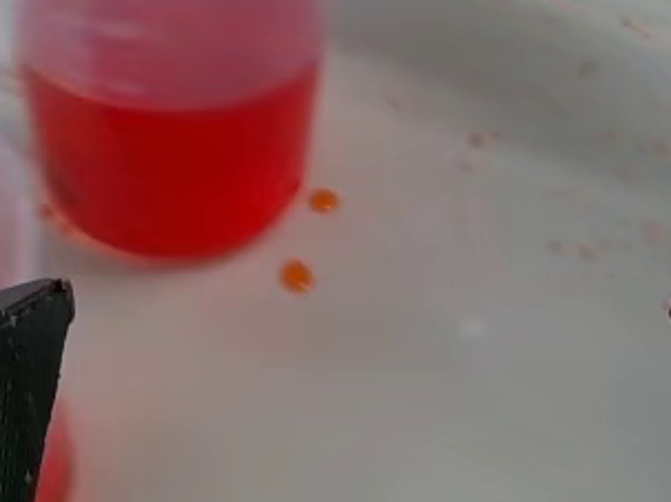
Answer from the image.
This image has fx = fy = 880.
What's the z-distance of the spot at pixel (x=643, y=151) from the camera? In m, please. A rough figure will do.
around 0.31 meters
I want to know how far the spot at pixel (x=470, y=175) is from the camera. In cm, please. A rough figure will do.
around 29 centimeters
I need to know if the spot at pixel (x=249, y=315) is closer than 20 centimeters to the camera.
no
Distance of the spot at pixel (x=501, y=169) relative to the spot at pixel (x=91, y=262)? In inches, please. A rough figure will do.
around 5 inches
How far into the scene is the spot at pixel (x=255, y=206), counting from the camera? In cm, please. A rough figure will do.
around 25 centimeters
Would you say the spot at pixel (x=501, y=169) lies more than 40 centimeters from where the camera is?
no
